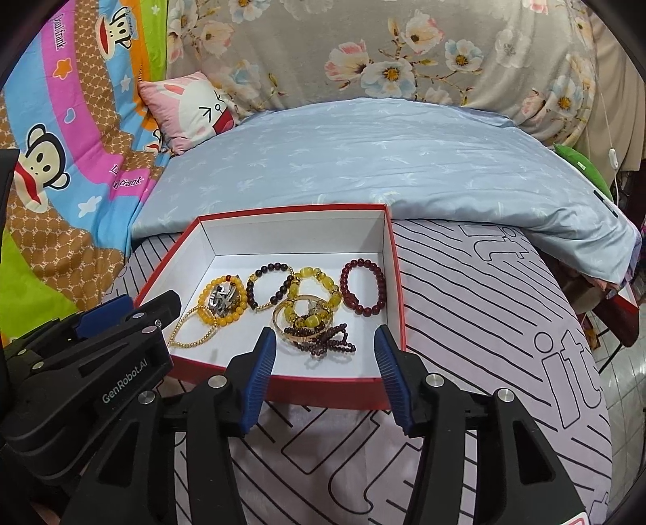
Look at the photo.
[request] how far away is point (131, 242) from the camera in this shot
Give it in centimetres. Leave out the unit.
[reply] 37.6
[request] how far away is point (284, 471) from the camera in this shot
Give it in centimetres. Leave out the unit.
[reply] 13.6
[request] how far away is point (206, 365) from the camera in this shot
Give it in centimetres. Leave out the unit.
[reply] 13.6
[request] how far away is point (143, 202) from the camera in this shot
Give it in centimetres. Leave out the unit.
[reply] 42.2
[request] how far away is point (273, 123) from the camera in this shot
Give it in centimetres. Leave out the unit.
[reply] 76.4
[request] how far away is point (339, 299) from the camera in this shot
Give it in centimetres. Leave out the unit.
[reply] 23.4
